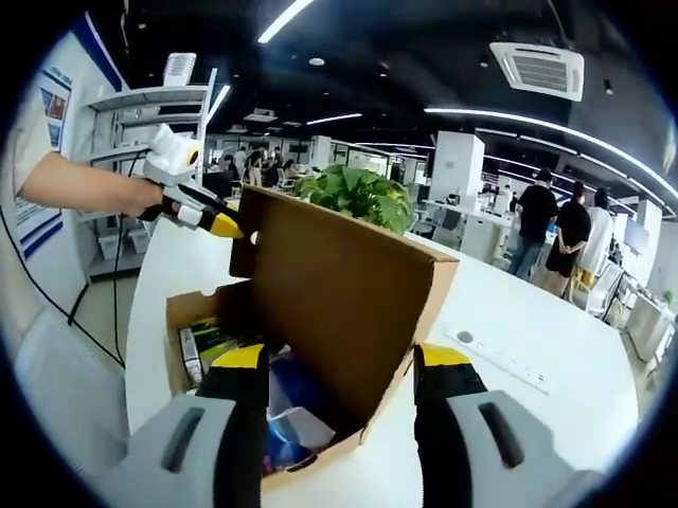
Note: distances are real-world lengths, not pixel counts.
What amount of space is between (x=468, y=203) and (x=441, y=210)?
96.6 centimetres

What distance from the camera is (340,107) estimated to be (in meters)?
4.541

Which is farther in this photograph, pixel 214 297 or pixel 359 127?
pixel 359 127

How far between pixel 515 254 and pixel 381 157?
4.769 metres

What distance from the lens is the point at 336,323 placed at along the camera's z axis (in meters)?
0.195

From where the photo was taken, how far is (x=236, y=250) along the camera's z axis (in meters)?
0.302

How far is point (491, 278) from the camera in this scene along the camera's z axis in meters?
0.693

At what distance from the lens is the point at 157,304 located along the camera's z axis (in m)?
0.360

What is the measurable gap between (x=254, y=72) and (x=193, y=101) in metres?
1.767

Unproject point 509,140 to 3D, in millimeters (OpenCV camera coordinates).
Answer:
(4056, -2621, 3680)

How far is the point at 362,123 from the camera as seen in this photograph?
17.612 feet

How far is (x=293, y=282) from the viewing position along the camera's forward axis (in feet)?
0.800

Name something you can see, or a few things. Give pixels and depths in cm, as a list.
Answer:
- white strip (499, 358): 32.5 cm
- brown cardboard shoe box (195, 312): 30.2 cm

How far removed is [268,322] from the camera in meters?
0.305

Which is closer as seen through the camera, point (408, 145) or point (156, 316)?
point (156, 316)

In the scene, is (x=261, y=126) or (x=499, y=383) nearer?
(x=499, y=383)

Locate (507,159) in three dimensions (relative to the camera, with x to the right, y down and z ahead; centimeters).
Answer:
(473.1, -254.3, 453.5)

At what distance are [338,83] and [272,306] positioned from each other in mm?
4252
